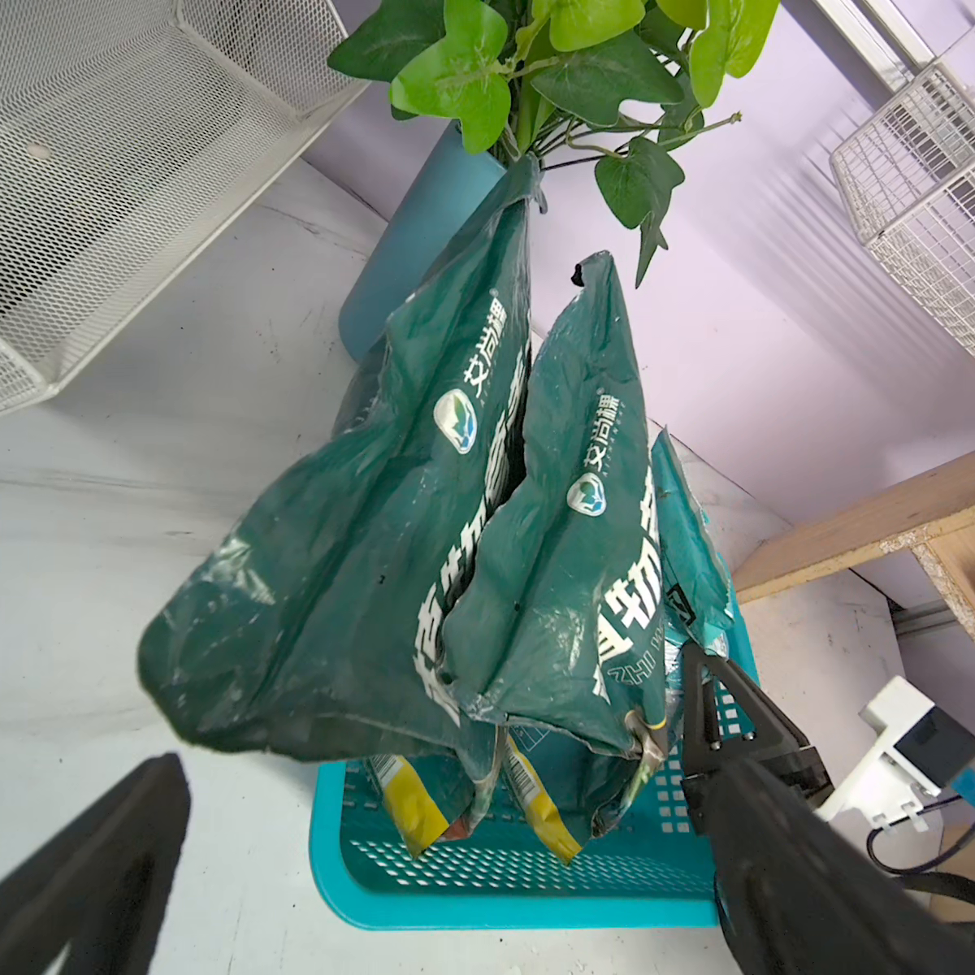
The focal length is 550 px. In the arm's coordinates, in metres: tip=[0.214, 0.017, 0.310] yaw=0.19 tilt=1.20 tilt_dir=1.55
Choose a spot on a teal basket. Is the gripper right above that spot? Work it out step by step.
Teal basket: pixel (483, 881)
Spot straight below the gripper: (211, 896)
Offset right in the image: about 0.119 m
Offset up in the image: about 0.005 m
Image right, in the arm's axes = (cos(yaw), sin(yaw)) = (cos(0.19), sin(0.19)) = (0.982, 0.189)
Image up, in the arm's axes = (-sin(yaw), cos(yaw)) = (-0.189, 0.982)
Move = offset right * image right + offset up * image up = 0.119 * (0.982, 0.189) + 0.005 * (-0.189, 0.982) = (0.116, 0.027) m
New position = tip + move = (0.214, 0.017) + (0.116, 0.027) = (0.330, 0.044) m
Distance to move = sqrt(0.116^2 + 0.027^2) = 0.119 m
Lined up (within 0.02 m)? 0.119 >= 0.02, so no
